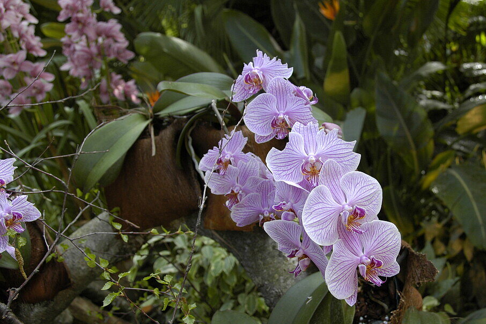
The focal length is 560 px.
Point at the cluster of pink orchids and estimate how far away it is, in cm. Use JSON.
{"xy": [302, 185], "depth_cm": 55.2}
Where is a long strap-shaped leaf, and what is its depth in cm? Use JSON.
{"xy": [291, 319], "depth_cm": 69.1}
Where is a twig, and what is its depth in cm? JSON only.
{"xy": [192, 244], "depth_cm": 58.5}
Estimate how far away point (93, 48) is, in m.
1.174
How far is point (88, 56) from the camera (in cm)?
116.2
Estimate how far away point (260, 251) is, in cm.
84.7
